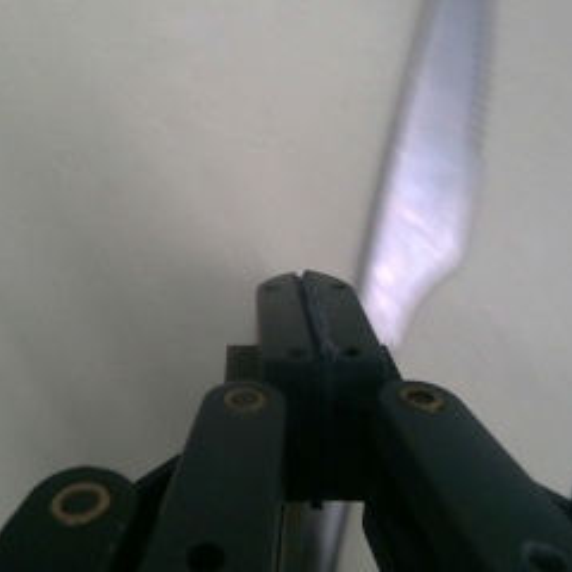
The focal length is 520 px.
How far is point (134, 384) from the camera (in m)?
0.13
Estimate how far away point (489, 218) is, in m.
0.13
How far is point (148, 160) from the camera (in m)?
0.14
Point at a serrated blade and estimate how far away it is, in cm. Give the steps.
Pixel: (427, 203)
Edges: (384, 160), (479, 183)
Span in the image = √((479 − 384)² + (183 − 160)²) = 98 px
Real span ≈ 2.4 cm
Distance from the camera = focal length × real span / span in the image = 520 × 2.4 / 98 = 12.7 cm
